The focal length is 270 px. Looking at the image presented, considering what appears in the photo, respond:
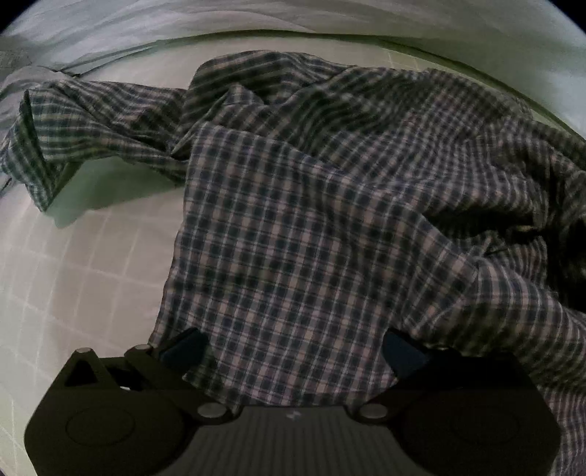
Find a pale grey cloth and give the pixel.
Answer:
[18, 78]

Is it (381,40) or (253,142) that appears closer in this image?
(253,142)

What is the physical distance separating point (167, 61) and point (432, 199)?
0.361 meters

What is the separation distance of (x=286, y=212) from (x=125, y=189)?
0.454ft

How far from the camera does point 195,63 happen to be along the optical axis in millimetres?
250

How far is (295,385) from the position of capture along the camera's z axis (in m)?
0.126

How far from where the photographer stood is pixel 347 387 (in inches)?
4.91

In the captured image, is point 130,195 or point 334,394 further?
point 130,195

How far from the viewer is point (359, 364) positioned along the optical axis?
0.129 meters

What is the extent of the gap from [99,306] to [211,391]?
0.098 meters

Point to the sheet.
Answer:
[146, 22]

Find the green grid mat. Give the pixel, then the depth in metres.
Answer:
(73, 264), 0.154 metres

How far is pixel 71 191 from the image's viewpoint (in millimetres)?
179

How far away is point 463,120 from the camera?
0.653 ft

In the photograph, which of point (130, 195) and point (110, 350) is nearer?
point (110, 350)

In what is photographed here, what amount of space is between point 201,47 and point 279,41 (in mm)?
109

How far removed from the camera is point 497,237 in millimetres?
149

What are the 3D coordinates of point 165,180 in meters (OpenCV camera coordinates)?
(-0.099, -0.059, 0.180)

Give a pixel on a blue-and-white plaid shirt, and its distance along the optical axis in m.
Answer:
(311, 227), 0.142 m

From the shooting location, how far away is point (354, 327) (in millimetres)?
136

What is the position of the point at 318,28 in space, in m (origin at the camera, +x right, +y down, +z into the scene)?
(0.028, -0.310, 0.266)
